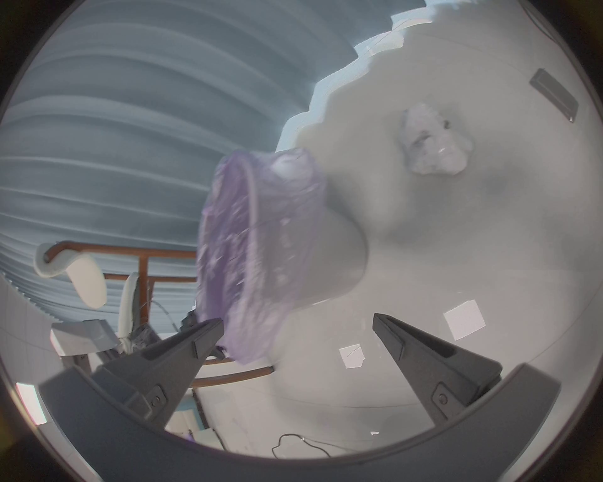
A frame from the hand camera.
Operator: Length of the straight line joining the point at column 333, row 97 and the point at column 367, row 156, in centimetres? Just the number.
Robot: 26.2
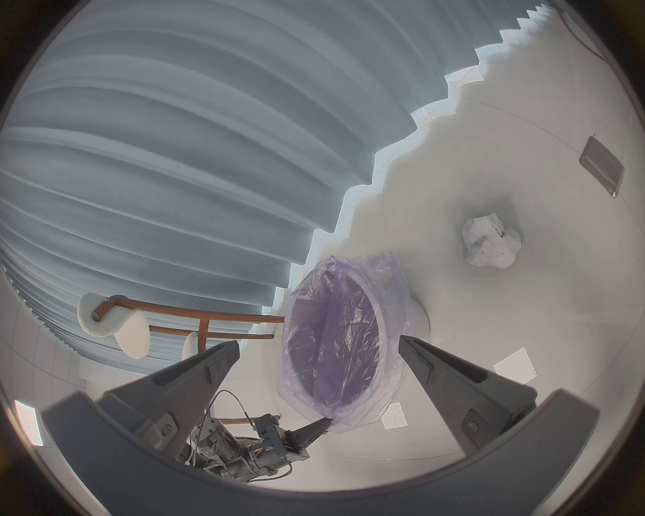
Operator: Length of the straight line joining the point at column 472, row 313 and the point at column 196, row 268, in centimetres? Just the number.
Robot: 83.5
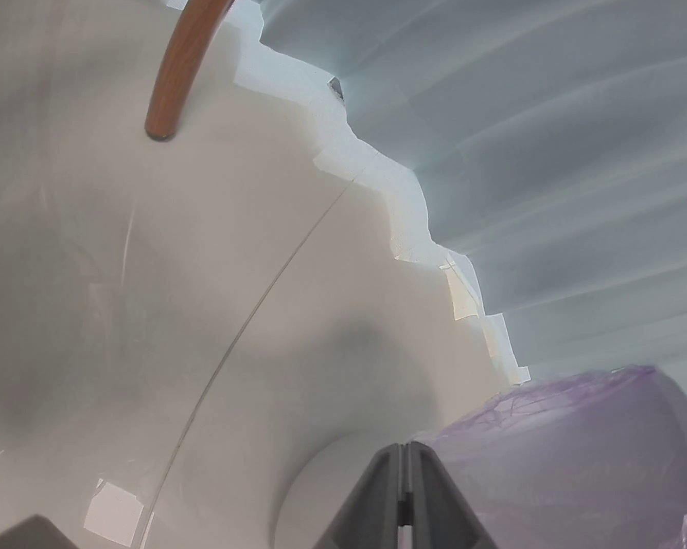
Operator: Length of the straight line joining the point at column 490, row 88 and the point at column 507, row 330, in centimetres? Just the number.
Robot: 52.1
